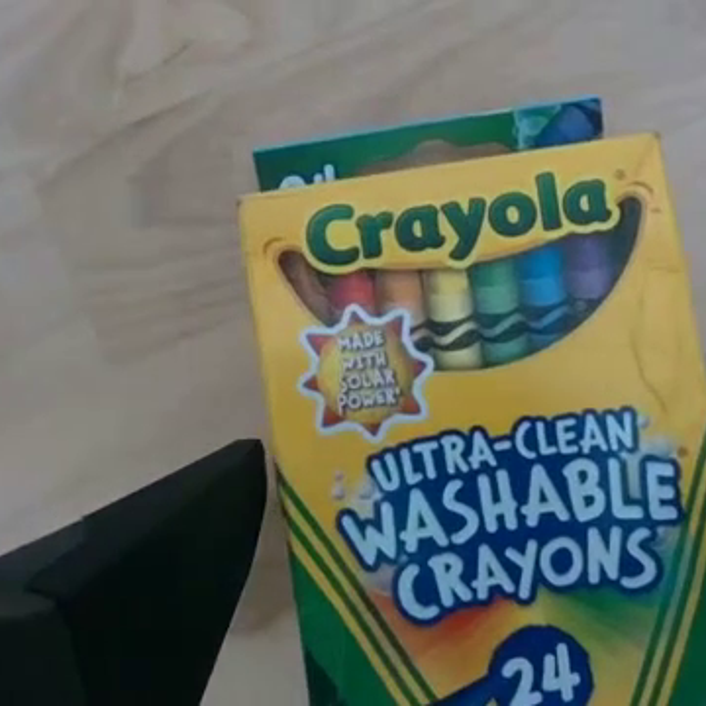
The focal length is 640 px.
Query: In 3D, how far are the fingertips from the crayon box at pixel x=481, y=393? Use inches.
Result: 0.7 inches
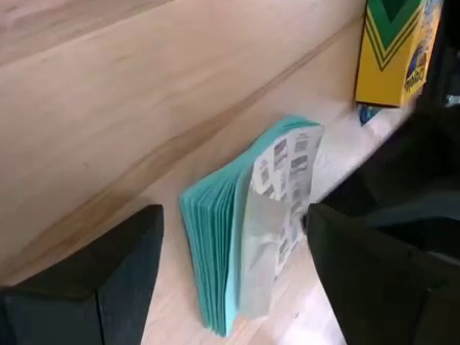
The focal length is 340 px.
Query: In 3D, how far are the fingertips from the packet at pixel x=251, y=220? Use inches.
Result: 0.8 inches
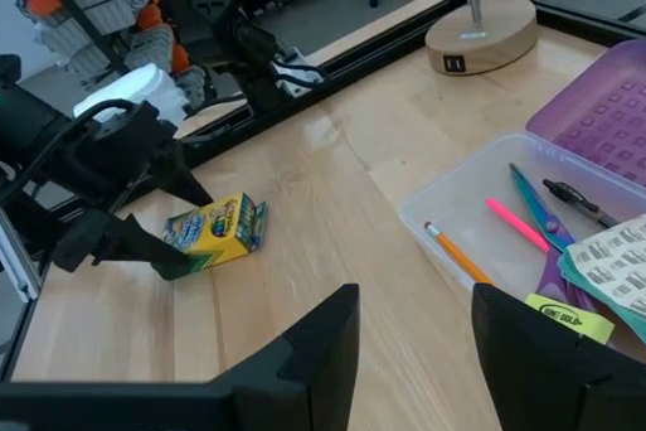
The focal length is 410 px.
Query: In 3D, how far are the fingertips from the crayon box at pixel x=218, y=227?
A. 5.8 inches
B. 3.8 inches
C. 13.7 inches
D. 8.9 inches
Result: C.
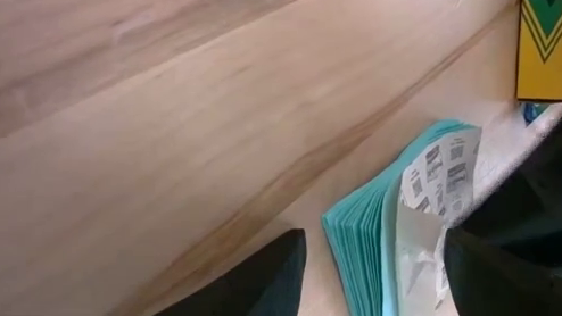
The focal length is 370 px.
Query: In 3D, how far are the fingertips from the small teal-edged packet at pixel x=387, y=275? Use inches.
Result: 0.8 inches
